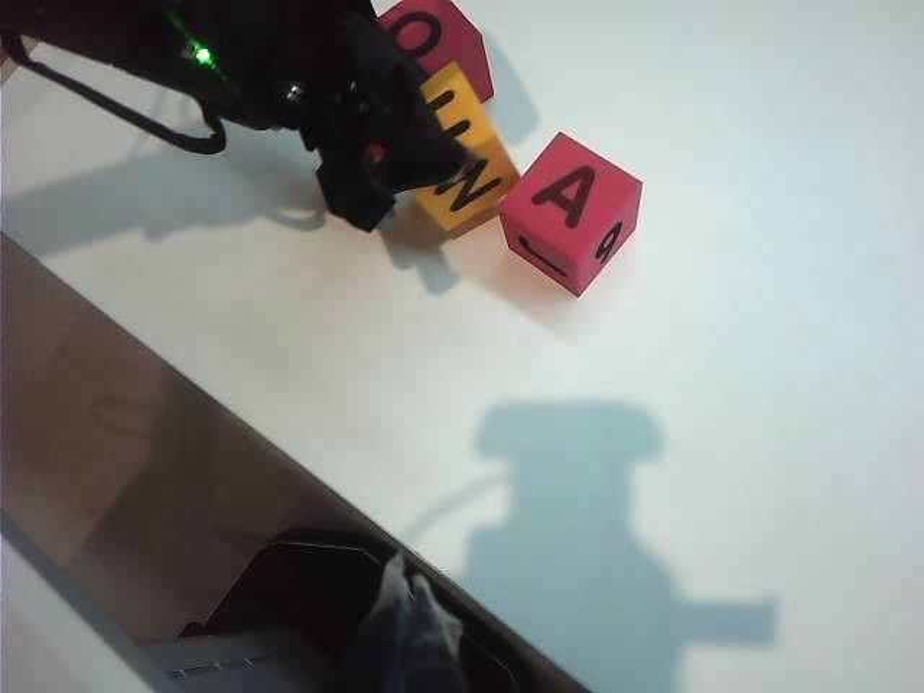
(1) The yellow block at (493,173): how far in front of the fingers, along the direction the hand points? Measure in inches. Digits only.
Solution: 10.6
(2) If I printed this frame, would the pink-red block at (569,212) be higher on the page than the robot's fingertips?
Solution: yes
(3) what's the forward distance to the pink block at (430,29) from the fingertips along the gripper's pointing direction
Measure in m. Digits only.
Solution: 0.331
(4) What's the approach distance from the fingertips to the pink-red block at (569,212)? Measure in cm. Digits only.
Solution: 24.1
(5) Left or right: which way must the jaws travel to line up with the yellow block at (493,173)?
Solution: right
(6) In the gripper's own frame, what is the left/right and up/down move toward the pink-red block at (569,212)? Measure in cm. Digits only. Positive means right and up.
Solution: +5.2, -2.9
